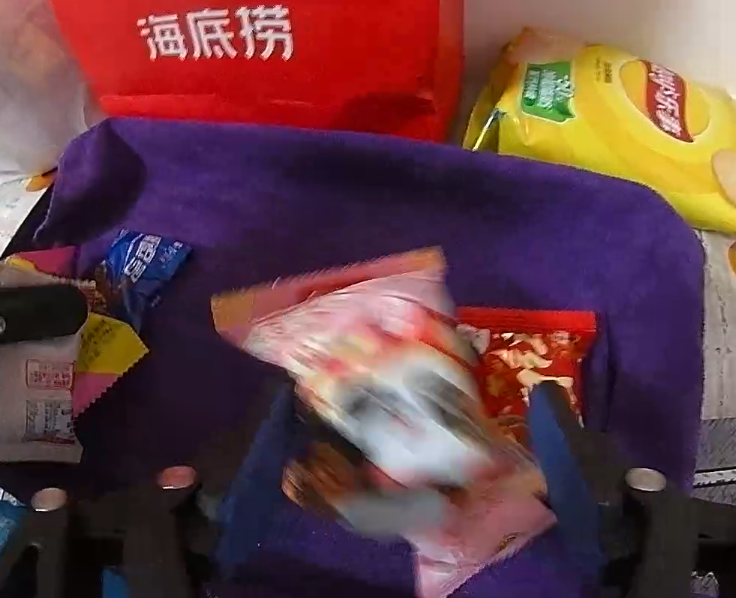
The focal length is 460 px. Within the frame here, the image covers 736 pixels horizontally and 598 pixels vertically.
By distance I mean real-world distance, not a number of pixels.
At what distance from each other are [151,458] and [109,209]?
0.15 metres

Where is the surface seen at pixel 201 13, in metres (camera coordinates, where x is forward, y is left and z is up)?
(0.177, 0.082, 0.131)

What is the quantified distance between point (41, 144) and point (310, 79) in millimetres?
228

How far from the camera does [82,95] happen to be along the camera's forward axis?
0.26 m

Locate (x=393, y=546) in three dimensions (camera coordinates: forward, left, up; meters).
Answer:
(0.146, -0.007, -0.087)

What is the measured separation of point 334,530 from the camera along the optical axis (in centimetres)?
15.1

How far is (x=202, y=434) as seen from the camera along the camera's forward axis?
0.17m

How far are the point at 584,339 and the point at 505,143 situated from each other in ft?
0.34

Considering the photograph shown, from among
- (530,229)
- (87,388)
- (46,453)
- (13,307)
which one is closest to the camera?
(13,307)

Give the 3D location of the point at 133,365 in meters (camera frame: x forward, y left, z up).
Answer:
(0.192, 0.108, -0.032)

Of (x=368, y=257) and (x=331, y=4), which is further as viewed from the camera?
(x=368, y=257)

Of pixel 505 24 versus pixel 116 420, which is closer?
pixel 116 420

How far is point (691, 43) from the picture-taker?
0.21 metres

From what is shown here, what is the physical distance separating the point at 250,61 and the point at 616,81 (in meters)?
0.19

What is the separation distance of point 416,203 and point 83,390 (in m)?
0.17

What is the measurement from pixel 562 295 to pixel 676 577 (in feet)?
0.50

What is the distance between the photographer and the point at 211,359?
19.3 cm

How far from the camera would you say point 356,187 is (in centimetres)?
22.5

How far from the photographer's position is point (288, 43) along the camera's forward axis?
181 mm

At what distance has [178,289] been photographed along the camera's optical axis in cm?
21.4

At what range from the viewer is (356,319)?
112 mm

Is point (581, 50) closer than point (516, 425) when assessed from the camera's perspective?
No

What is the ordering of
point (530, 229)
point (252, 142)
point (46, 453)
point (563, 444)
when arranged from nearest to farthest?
point (563, 444), point (46, 453), point (530, 229), point (252, 142)
